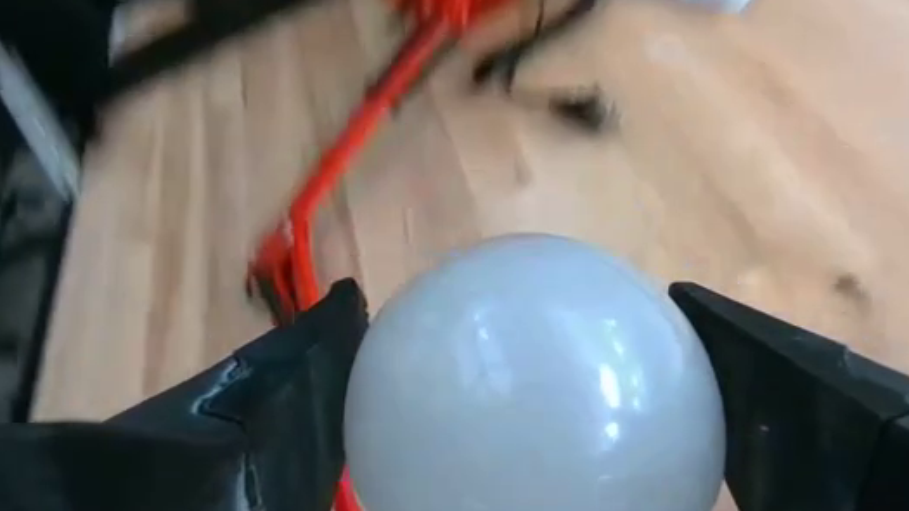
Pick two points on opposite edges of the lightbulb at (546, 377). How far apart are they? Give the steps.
Real span ≈ 5.5 cm
Endpoints: (350, 377), (715, 377)
Apparent span = 715 - 350 = 365 px
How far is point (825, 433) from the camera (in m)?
0.065
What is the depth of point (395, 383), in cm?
7.8
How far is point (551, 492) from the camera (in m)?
0.071
